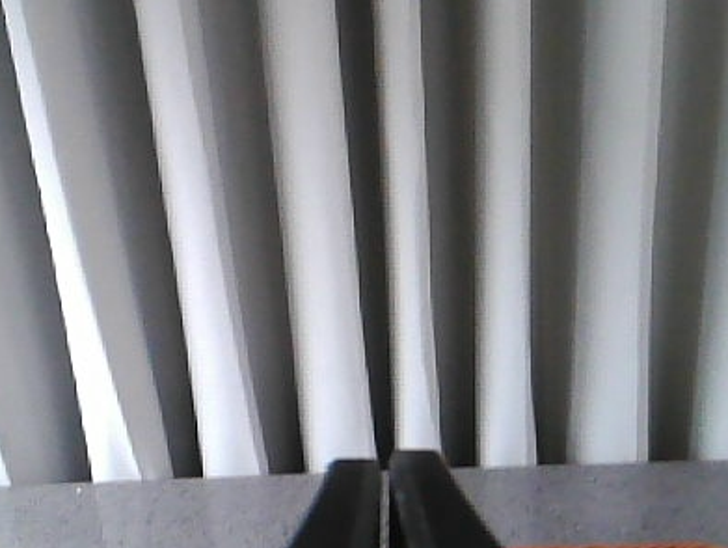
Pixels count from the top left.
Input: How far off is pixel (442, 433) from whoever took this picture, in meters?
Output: 0.779 m
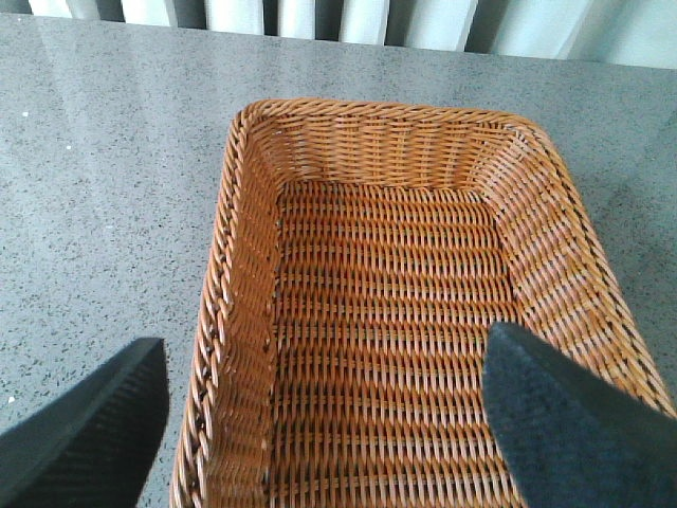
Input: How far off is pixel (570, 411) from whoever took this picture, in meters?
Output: 0.078 m
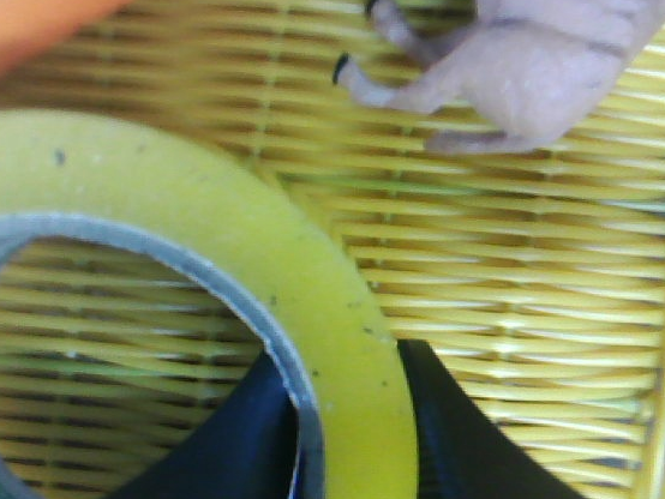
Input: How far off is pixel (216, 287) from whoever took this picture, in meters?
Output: 0.082 m
